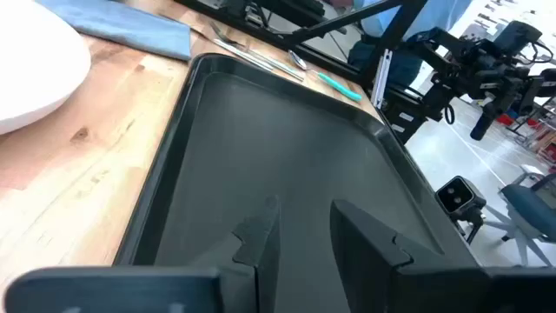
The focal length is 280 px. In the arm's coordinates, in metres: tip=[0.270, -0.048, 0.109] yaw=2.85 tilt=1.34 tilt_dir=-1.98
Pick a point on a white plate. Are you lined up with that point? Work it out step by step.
White plate: at (45, 56)
Spot straight below the gripper: below the picture
Error right in the picture: about -0.229 m
Error up in the picture: about 0.218 m
Picture right, in the arm's axes = (cos(yaw), sin(yaw)) = (cos(2.85), sin(2.85)) = (-0.958, 0.287)
Picture up, in the arm's axes = (-sin(yaw), cos(yaw)) = (-0.287, -0.958)
Move = error right * picture right + error up * picture up = -0.229 * (-0.958, 0.287) + 0.218 * (-0.287, -0.958) = (0.157, -0.275) m
Target = tip + move = (0.270, -0.048) + (0.157, -0.275) = (0.427, -0.323) m
Distance to move = sqrt(0.157^2 + (-0.275)^2) = 0.317 m
Lined up (within 0.02 m)? 0.317 >= 0.02, so no
